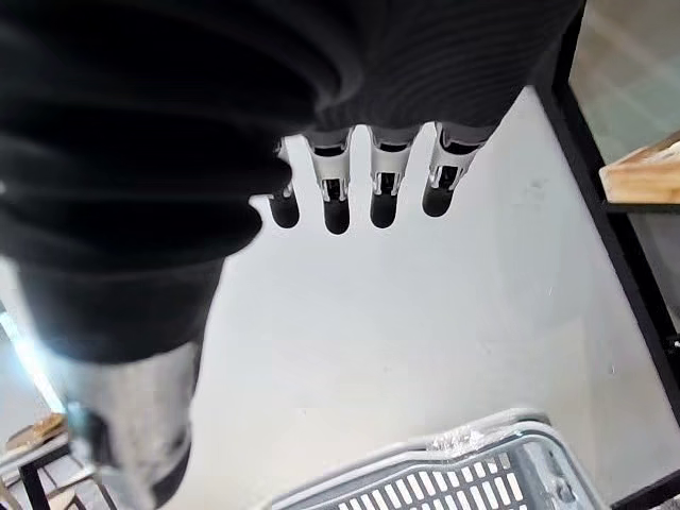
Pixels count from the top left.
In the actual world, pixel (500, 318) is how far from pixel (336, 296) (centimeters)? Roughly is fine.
32cm
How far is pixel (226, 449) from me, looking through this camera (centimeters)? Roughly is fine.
61cm
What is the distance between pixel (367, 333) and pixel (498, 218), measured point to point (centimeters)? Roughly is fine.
33cm
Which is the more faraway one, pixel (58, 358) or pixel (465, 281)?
pixel (465, 281)
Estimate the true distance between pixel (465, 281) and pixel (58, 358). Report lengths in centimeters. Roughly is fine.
63cm
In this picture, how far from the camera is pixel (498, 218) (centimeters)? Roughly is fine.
62cm
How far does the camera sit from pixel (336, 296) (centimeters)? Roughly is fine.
61cm
